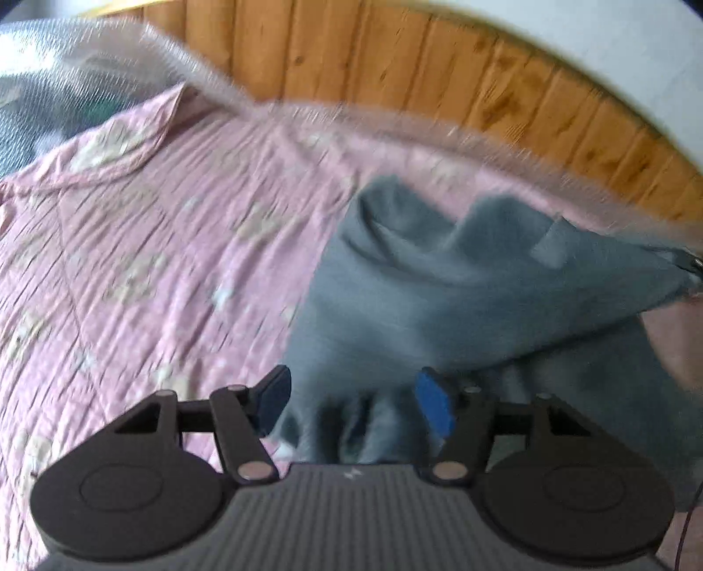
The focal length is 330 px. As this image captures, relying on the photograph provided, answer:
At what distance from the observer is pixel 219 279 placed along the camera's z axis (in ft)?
0.845

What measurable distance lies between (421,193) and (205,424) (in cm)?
35.4

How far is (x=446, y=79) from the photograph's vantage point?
1.156ft

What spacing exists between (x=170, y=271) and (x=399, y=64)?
14.87 inches

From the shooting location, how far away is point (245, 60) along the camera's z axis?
1.168ft

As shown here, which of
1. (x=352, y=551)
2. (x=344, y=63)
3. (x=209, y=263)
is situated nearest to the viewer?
(x=352, y=551)

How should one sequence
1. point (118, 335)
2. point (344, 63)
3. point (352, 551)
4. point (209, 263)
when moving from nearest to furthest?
point (352, 551), point (118, 335), point (209, 263), point (344, 63)

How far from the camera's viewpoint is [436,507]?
0.051 m

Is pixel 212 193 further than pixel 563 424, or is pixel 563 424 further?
pixel 212 193

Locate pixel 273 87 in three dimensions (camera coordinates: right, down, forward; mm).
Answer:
(-122, -326, 394)

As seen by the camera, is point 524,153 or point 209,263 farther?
point 524,153

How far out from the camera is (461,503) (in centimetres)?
5.1

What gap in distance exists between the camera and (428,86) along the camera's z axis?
367 mm

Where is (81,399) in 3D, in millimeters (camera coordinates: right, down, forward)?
(-209, 69, 176)

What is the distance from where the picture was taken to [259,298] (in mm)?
255

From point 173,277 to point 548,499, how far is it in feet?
0.943

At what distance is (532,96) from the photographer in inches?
13.33

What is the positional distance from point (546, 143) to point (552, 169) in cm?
4.4

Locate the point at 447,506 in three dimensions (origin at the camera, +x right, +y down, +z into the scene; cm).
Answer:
(1.7, 3.6, 5.1)

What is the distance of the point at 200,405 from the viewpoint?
0.089 metres

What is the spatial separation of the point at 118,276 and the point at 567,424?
32.6 centimetres

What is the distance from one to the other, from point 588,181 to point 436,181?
0.934 feet
